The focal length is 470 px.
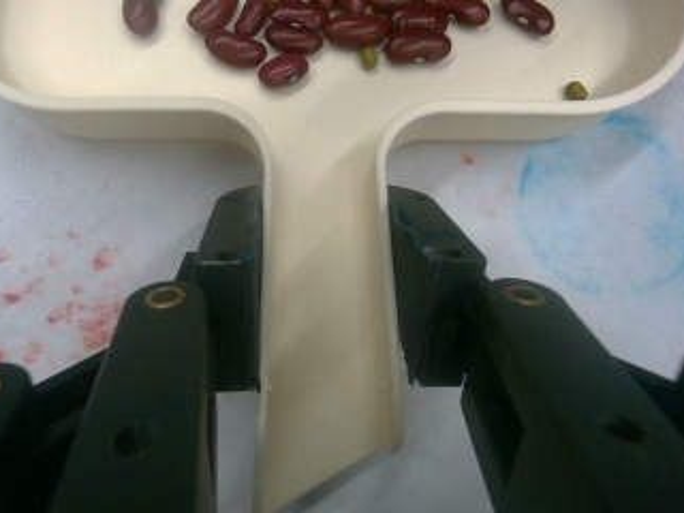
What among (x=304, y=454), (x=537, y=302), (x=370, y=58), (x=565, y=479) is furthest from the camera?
(x=370, y=58)

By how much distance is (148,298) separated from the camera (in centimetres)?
6.8

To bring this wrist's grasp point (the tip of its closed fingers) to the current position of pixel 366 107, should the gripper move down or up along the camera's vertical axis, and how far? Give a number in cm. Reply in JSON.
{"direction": "up", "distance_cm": 3.1}

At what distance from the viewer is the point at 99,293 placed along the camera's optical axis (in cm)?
11.2

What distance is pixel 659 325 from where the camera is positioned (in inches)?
4.68

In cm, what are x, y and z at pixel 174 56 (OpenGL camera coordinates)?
(-4.2, 5.1, -11.3)

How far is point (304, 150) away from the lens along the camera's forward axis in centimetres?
10.9

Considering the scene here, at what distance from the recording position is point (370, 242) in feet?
0.341

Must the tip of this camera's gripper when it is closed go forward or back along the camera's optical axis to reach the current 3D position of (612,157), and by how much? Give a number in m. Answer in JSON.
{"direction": "forward", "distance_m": 0.019}

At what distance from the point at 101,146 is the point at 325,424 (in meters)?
0.092

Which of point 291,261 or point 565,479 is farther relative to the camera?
point 291,261

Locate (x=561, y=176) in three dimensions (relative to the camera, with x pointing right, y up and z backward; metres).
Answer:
(0.056, 0.021, -0.125)

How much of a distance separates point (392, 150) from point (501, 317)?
0.196ft

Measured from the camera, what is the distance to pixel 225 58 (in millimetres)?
109

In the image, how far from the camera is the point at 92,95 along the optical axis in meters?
0.109

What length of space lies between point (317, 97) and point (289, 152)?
0.016 m

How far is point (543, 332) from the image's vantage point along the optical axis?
65mm

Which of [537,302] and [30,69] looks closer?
[537,302]

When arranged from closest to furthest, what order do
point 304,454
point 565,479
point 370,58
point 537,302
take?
point 565,479 → point 537,302 → point 304,454 → point 370,58

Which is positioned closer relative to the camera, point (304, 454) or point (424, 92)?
point (304, 454)

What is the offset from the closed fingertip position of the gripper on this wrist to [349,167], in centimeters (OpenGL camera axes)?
(0.7, 1.6, -0.1)

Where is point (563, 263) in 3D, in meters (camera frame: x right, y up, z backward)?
(0.054, -0.002, -0.120)

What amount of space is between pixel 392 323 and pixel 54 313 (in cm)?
8.4

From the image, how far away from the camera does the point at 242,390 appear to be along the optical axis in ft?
0.255

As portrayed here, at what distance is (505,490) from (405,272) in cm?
3.7

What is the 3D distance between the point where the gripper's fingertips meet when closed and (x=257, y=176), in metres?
0.021

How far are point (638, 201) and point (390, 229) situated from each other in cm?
7.3
